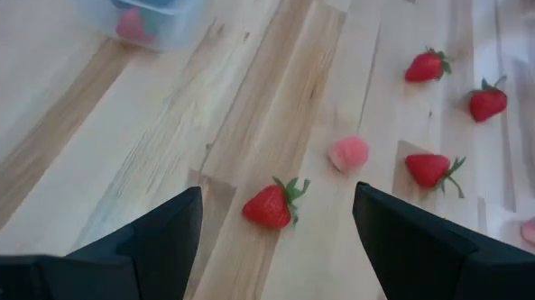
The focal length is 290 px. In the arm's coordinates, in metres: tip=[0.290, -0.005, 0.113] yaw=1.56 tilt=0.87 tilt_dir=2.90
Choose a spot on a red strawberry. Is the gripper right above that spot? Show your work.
Red strawberry: at (269, 210)
Where the gripper would land: (221, 249)
Error right in the image ≈ 0.028 m
Error up in the image ≈ 0.023 m
Image right, in the arm's axes = (cos(yaw), sin(yaw)) = (cos(1.56), sin(1.56)) = (0.011, 1.000)
Image up, in the arm's axes = (-sin(yaw), cos(yaw)) = (-1.000, 0.011)
Move = error right · image right + error up · image up = 0.028 · (0.011, 1.000) + 0.023 · (-1.000, 0.011) = (-0.023, 0.028) m
Goal = tip + move = (0.290, -0.005) + (-0.023, 0.028) = (0.267, 0.023) m
Length of the move = √((-0.023)² + 0.028²) = 0.036 m
Lined up (within 0.02 m)? 0.036 ≥ 0.02, so no
